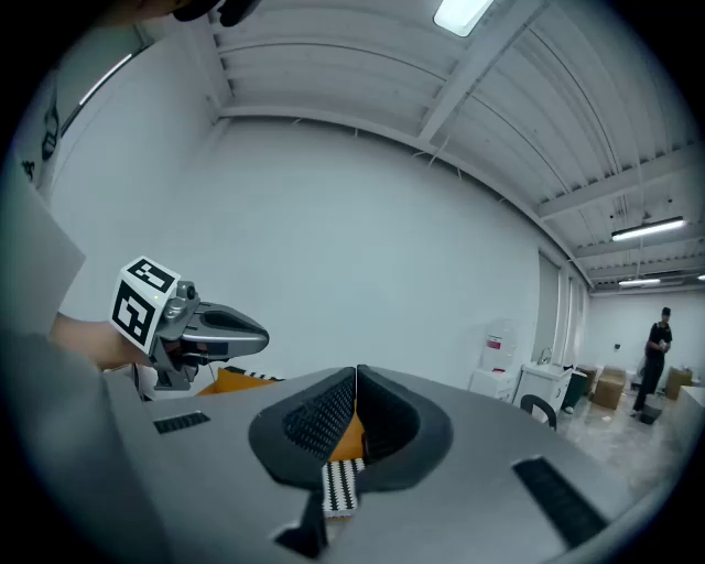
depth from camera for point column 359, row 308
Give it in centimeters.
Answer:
121.8 centimeters
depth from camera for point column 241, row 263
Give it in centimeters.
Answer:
111.4 centimeters
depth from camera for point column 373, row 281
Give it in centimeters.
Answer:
125.4 centimeters
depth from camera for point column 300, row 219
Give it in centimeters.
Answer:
121.5 centimeters
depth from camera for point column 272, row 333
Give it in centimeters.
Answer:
110.6 centimeters
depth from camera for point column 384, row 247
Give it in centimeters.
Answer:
129.6 centimeters
